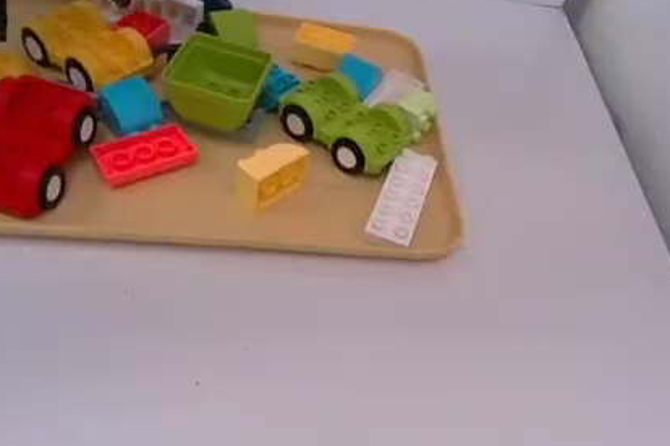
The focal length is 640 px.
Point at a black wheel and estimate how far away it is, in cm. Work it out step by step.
Pixel: (298, 125)
Edge pixels: (283, 109), (312, 138)
Span in pixels = sqrt((312 - 283)**2 + (138 - 109)**2) = 41 px
True span ~ 3.0 cm
Depth = focal length * true span / span in pixels = 640 * 3.0 / 41 = 46.8 cm
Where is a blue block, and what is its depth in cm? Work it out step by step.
Pixel: (366, 73)
Edge pixels: (341, 60), (374, 86)
Span in pixels = sqrt((374 - 341)**2 + (86 - 60)**2) = 42 px
True span ~ 3.4 cm
Depth = focal length * true span / span in pixels = 640 * 3.4 / 42 = 51.8 cm
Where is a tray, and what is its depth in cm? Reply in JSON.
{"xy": [178, 209], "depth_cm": 42.2}
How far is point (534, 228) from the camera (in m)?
0.482
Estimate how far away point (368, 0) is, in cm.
63.5
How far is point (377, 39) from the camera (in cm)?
58.3
